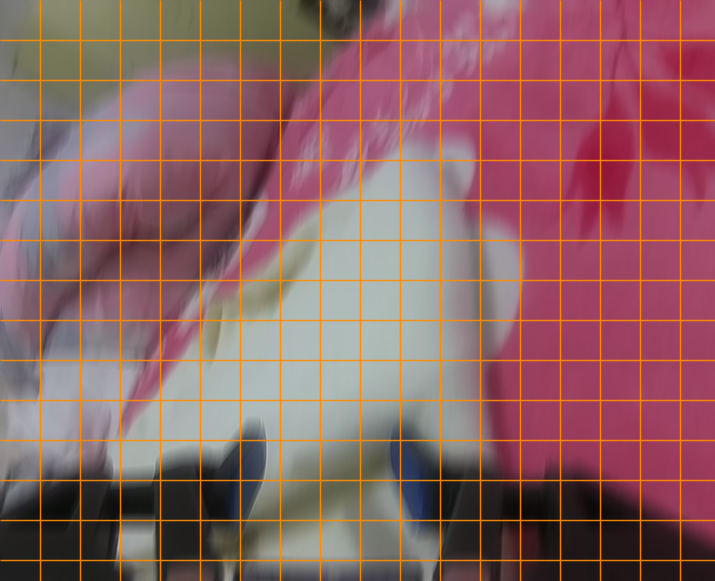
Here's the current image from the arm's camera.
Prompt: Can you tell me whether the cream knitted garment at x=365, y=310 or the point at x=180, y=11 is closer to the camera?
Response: cream knitted garment at x=365, y=310

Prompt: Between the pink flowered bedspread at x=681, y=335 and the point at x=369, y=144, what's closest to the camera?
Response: pink flowered bedspread at x=681, y=335

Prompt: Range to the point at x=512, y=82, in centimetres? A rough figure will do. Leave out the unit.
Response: 28

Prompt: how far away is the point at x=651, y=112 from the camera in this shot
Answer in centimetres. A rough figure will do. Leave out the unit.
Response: 17

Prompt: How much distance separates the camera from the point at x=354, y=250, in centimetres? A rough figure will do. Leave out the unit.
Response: 26

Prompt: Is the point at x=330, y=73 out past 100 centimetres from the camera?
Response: nope

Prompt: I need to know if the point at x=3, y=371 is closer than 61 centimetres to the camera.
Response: nope

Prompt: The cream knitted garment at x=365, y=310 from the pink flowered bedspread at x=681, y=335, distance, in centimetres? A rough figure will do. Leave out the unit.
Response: 14

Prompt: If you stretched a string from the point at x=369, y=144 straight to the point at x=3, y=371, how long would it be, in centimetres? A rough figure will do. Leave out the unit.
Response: 89

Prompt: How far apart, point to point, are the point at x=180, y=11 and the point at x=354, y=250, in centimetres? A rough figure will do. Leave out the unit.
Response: 192

